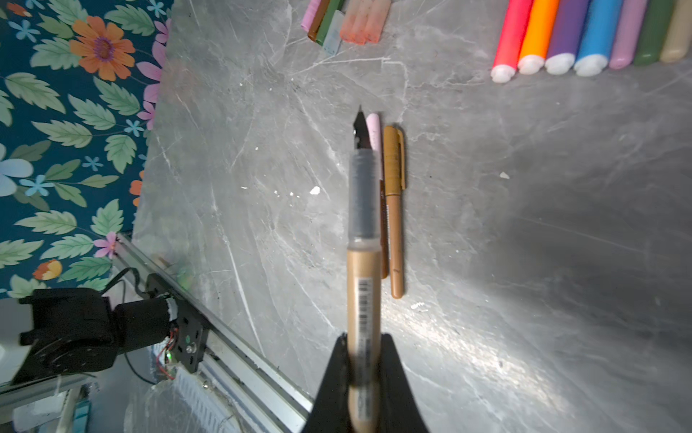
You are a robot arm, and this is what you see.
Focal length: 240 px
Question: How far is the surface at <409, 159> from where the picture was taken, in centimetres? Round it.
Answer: 21 centimetres

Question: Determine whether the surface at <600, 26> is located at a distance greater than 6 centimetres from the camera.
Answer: yes

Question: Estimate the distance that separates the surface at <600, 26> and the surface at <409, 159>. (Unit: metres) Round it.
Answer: 0.14 metres

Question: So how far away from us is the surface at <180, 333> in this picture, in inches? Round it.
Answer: 14 inches

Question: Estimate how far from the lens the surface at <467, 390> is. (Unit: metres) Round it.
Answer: 0.18 metres

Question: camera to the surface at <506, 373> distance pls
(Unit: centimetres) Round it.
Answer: 16 centimetres

